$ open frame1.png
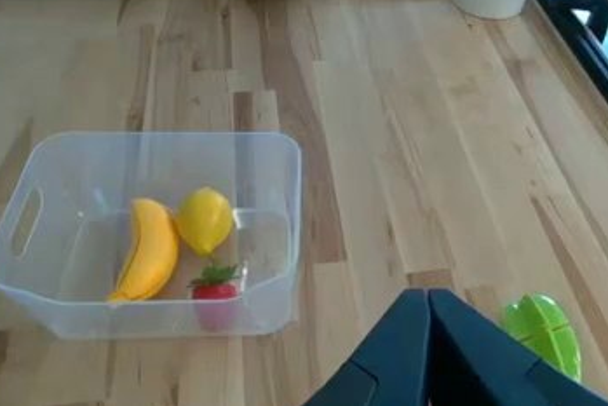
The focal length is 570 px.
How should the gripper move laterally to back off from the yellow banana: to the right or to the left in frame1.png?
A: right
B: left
A: right
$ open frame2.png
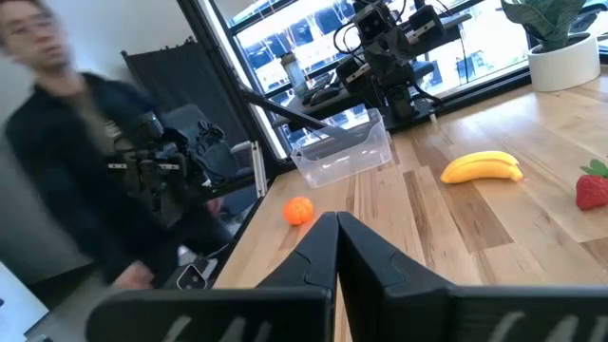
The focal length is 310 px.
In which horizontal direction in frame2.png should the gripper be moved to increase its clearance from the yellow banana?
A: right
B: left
B: left
